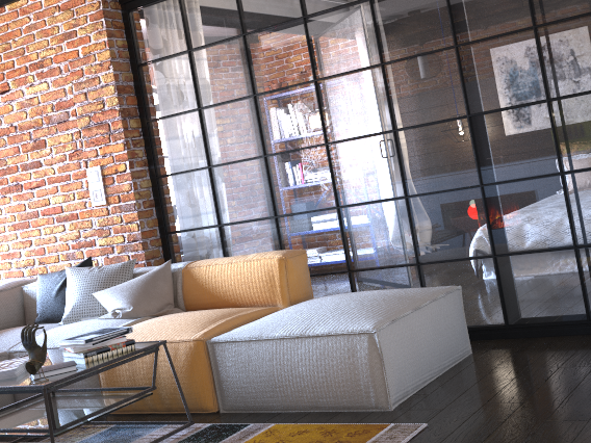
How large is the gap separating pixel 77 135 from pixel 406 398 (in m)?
3.08

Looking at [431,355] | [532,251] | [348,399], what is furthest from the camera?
[532,251]

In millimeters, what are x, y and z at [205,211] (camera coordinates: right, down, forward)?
(-575, -64, 5867)

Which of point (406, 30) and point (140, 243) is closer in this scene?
point (406, 30)

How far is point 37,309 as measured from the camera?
5.70m

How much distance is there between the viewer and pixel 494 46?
4.83 meters

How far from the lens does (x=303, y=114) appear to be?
5432 millimetres

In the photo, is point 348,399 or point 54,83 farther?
point 54,83

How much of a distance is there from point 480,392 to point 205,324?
1.35 meters

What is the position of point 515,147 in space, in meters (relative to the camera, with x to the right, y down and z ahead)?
(1.13, -0.39, 4.84)

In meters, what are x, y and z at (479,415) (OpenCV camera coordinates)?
(0.70, 0.74, 3.65)

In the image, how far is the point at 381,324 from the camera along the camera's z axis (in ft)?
13.0

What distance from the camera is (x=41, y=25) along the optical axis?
6113 millimetres

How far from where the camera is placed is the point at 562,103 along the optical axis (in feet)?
15.4

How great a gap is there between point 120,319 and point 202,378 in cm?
91

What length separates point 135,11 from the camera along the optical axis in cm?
595

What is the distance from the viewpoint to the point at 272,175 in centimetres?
559

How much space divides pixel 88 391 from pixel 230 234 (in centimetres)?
177

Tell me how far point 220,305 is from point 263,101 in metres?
1.27

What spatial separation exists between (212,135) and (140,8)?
1.00m

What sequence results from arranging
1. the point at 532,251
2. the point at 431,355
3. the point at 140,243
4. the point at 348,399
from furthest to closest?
1. the point at 140,243
2. the point at 532,251
3. the point at 431,355
4. the point at 348,399

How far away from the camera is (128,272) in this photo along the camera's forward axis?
5.46 meters

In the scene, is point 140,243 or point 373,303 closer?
point 373,303
